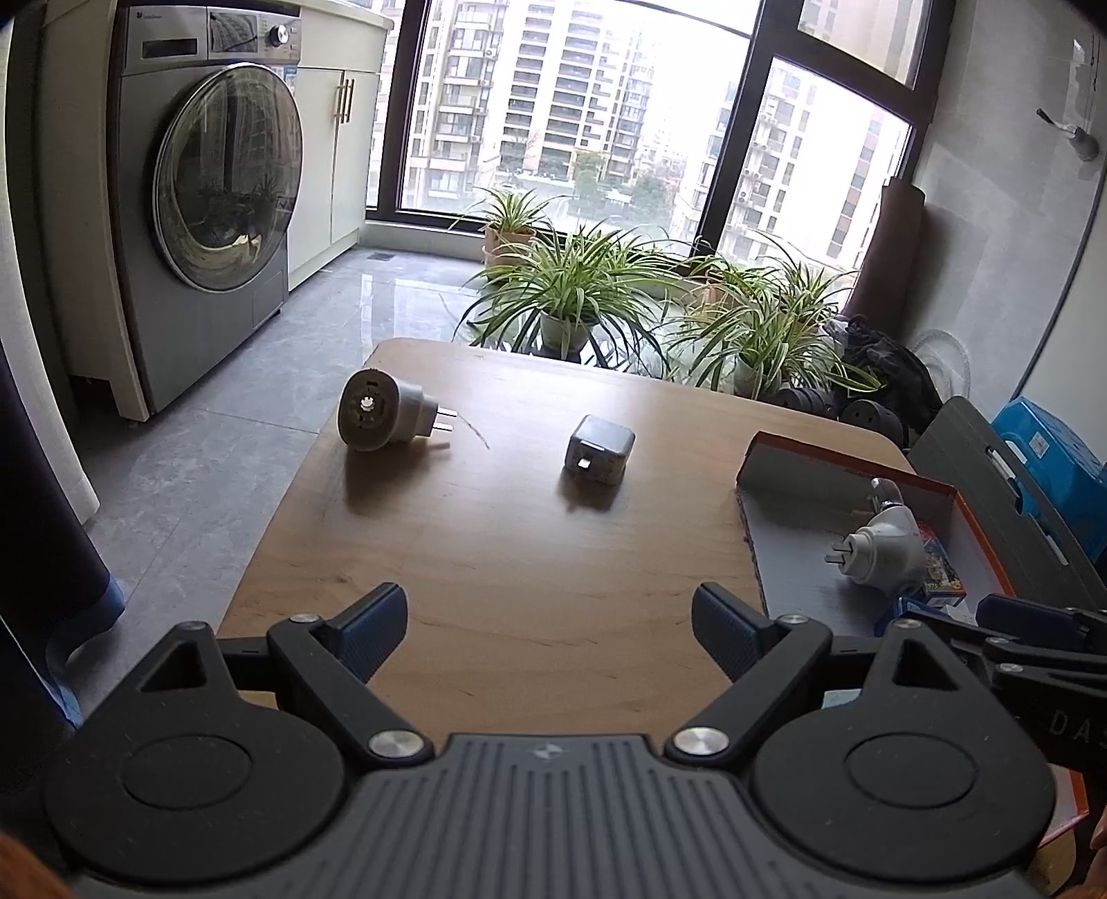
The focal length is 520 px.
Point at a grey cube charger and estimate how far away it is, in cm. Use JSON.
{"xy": [601, 445], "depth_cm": 33.7}
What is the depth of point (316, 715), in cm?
7.0
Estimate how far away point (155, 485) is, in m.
0.700
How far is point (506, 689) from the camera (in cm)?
22.5
